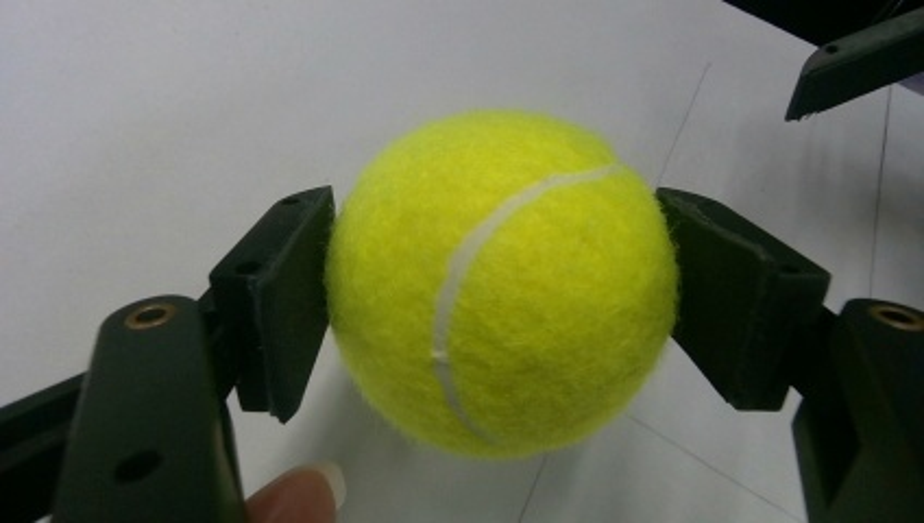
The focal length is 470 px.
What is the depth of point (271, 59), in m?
0.179
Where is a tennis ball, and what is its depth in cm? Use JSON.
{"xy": [502, 266], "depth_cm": 7.5}
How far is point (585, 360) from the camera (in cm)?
7.9
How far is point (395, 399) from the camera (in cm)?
8.6
